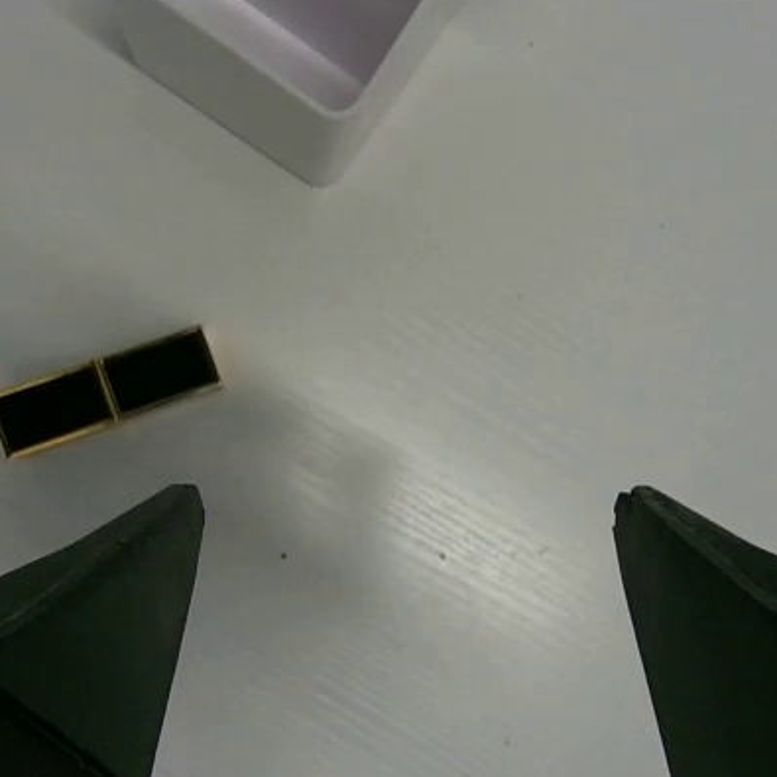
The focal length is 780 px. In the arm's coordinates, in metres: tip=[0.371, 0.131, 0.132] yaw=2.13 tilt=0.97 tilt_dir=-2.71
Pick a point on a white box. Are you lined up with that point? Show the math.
White box: at (286, 20)
Going straight down, the gripper lands at: (338, 485)
Gap right in the image: about -0.022 m
Gap up in the image: about 0.174 m
Image right, in the arm's axes = (cos(yaw), sin(yaw)) = (cos(2.13), sin(2.13)) = (-0.531, 0.848)
Image up, in the arm's axes = (-sin(yaw), cos(yaw)) = (-0.848, -0.531)
Move = gap right * image right + gap up * image up = -0.022 * (-0.531, 0.848) + 0.174 * (-0.848, -0.531) = (-0.136, -0.111) m
New position = tip + move = (0.371, 0.131) + (-0.136, -0.111) = (0.235, 0.020) m
Length of the move = sqrt((-0.136)^2 + (-0.111)^2) = 0.176 m
Lined up (within 0.02 m)? 0.176 >= 0.02, so no
